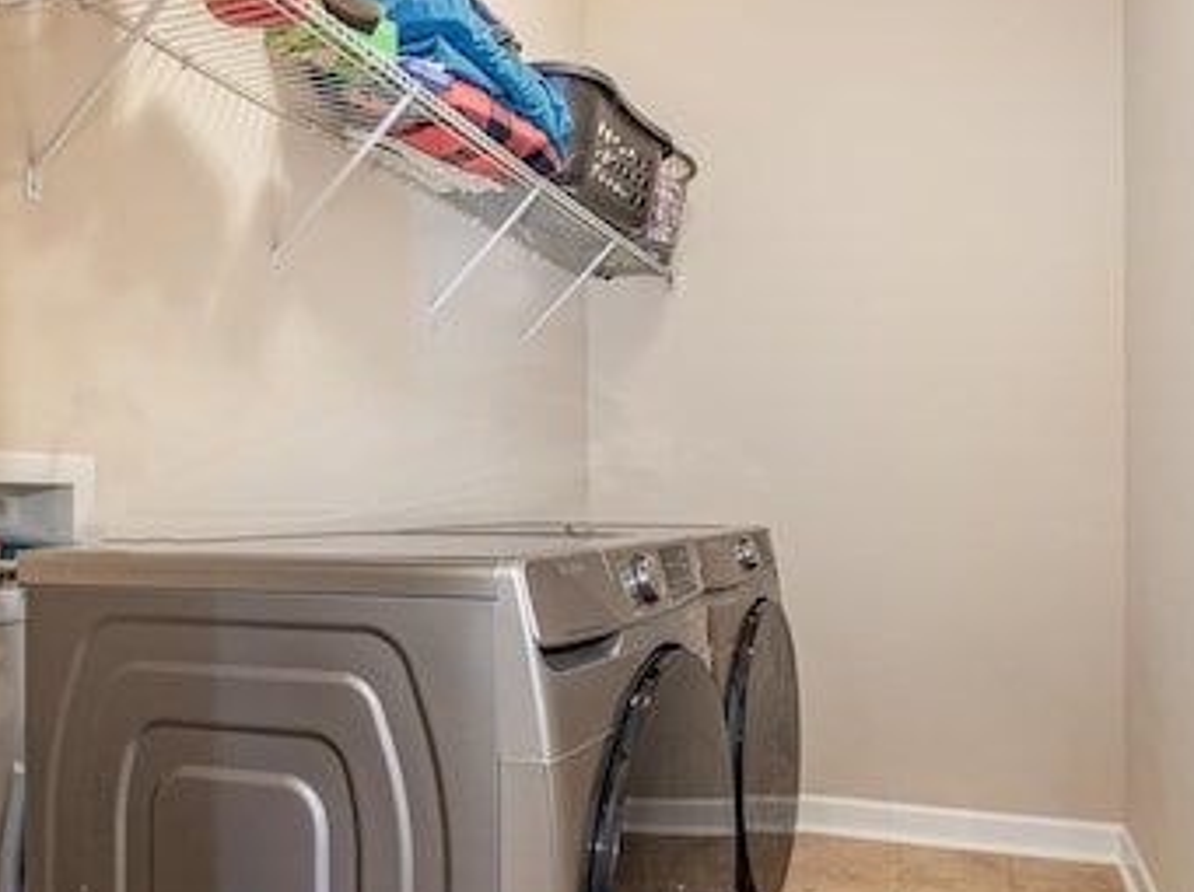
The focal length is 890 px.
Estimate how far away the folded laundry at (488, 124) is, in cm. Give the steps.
Endpoints: (391, 135), (560, 166)
True span ≈ 33.4 cm
Span in pixels = √((560 - 391)² + (166 - 135)²) = 172 px
Distance from the camera = focal length · true span / span in pixels = 890 · 33.4 / 172 = 172.8 cm
